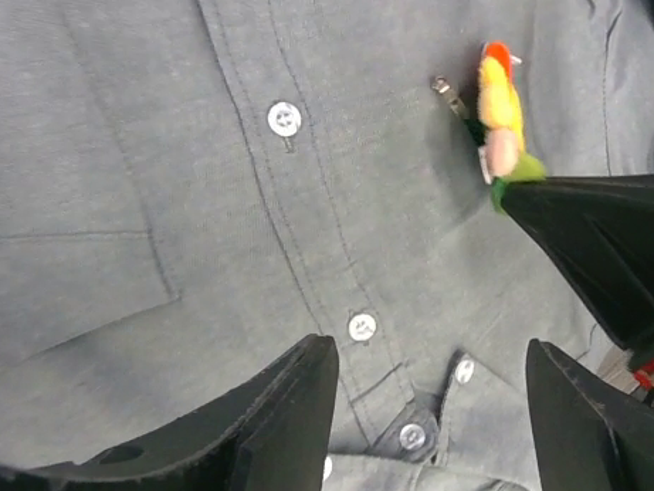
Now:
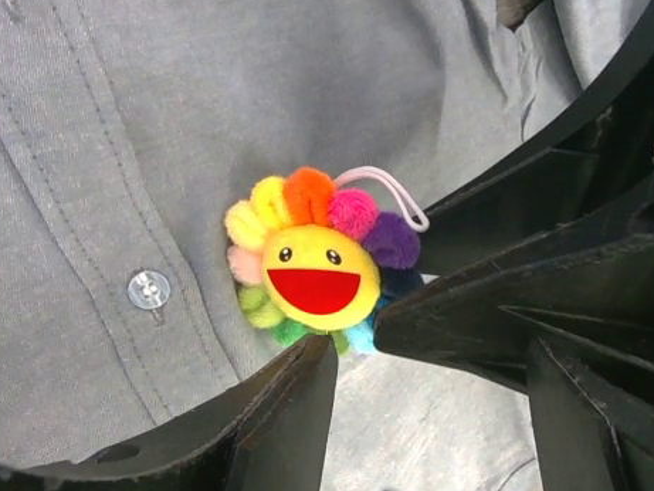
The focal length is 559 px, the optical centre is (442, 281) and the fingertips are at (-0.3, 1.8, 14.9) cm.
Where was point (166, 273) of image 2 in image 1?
[299, 107]
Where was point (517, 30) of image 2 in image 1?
out of view
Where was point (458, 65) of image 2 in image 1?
out of view
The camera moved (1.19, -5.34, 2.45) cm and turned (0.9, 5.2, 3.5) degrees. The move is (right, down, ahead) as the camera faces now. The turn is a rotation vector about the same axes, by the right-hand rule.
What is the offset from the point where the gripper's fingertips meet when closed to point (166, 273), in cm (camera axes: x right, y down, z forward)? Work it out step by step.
Match in image 1: (299, 107)
Lens distortion: small
Without the rotation = (299, 107) rotated by (-0.9, -5.2, -3.5) degrees = (234, 123)
Disparity in y = 123 − 273 = -150 px
Pixels from centre = 123 − 281 = -158 px
Depth = (focal length × move down − pixels from centre × move ahead) / disparity = (559 × (-5.34) − (-158) × 2.45) / (-150) = (-2985.06 − (-387.1)) / (-150) = -2597.96 / (-150) = 17.3 cm
Right of the camera = (x − centre x) × depth / focal length = (166 − 442) × 17.3 / 559 = -8.5 cm
Down from the camera = (y − centre y) × depth / focal length = (273 − 281) × 17.3 / 559 = -0.2 cm
Offset = (right, down, depth) − fingertips = (-8.5, -0.2, 17.3) − (-0.3, 1.8, 14.9) = (-8.2, -2.0, 2.4) cm
Would the fingertips close on that exact spot? no
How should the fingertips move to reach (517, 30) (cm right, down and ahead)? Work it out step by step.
Match in image 1: out of view, so can't triangulate
Depth by eye ≈ 27.0 cm
Right of the camera = (x − centre x) × depth / focal length = (517 − 442) × 27.0 / 559 = 3.6 cm
Down from the camera = (y − centre y) × depth / focal length = (30 − 281) × 27.0 / 559 = -12.1 cm
Offset = (right, down, depth) − fingertips = (3.6, -12.1, 27.0) − (-0.3, 1.8, 14.9) = (3.9, -13.9, 12.1) cm
Would the fingertips close on that exact spot? no
